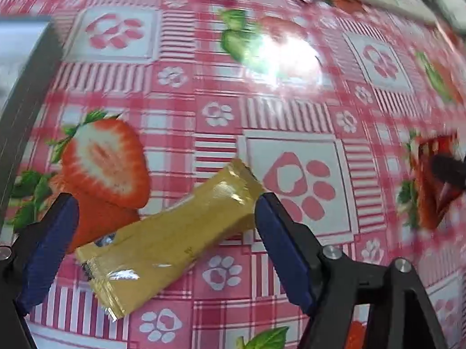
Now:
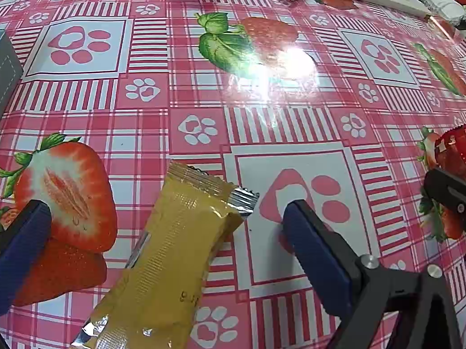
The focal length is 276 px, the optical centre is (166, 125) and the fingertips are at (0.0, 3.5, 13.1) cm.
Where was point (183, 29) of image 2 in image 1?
[208, 23]
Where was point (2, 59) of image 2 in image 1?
[48, 43]
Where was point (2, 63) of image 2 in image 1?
[48, 46]
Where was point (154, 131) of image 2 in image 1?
[182, 113]
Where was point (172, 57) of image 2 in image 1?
[197, 49]
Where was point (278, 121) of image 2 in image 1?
[284, 112]
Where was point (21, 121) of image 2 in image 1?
[65, 98]
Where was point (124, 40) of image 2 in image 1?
[155, 30]
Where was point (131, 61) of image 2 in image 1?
[162, 50]
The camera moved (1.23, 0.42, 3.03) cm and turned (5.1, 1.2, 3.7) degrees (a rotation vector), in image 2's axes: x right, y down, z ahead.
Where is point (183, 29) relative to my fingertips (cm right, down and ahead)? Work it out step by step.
Same point in image 1: (208, 23)
Lens distortion: too large to triangulate
Depth by eye ≈ 19.5 cm
Right of the camera ≈ 1.3 cm
Down from the camera ≈ -7.1 cm
From the fingertips = (right, down, depth) − fingertips = (1.3, -7.1, 19.5) − (0.0, 3.5, 13.1) = (1.3, -10.6, 6.4) cm
Is that point where the fingertips would close? no
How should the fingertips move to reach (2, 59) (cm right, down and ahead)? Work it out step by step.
Same point in image 1: (48, 43)
Lens distortion: too large to triangulate
Depth by eye ≈ 13.9 cm
Right of the camera ≈ -9.7 cm
Down from the camera ≈ -3.9 cm
From the fingertips = (right, down, depth) − fingertips = (-9.7, -3.9, 13.9) − (0.0, 3.5, 13.1) = (-9.7, -7.4, 0.8) cm
Is that point where the fingertips would close? no
